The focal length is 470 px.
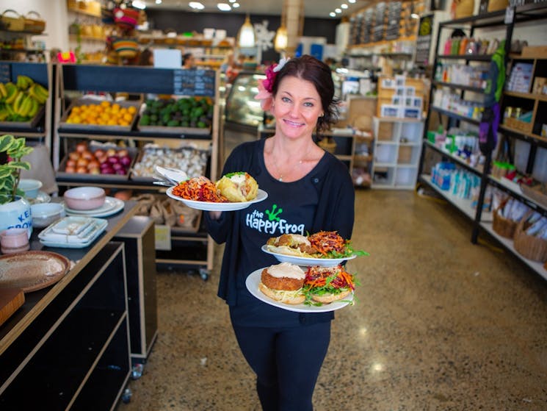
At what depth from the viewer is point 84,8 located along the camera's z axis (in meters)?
11.2

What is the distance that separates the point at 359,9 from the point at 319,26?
4.96 meters

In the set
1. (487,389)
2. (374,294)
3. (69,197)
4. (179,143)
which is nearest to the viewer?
(69,197)

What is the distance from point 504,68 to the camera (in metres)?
4.77

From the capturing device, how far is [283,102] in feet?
5.88

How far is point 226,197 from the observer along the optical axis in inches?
64.6

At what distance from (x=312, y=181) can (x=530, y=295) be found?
3.15 m

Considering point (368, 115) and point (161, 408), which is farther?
point (368, 115)

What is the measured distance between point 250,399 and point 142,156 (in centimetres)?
239

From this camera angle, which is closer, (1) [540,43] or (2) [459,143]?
(1) [540,43]

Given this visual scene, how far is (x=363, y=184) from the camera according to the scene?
729 cm

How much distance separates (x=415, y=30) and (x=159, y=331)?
8845 millimetres

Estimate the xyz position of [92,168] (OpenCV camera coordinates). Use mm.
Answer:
(-1511, -313, 3926)

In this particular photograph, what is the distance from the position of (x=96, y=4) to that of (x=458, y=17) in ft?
30.0

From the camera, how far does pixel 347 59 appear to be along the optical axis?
16.3 m

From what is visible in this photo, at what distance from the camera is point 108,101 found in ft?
13.9

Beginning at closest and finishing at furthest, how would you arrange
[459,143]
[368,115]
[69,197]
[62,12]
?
[69,197]
[459,143]
[368,115]
[62,12]

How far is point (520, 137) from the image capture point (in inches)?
176

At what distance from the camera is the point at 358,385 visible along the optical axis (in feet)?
9.32

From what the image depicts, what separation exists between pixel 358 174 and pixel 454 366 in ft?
14.9

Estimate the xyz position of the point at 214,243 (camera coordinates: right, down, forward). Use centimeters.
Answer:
(-55, 36, 443)

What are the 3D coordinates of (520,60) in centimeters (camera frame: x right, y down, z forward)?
(256, -150, 485)

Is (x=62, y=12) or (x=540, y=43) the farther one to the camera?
(x=62, y=12)
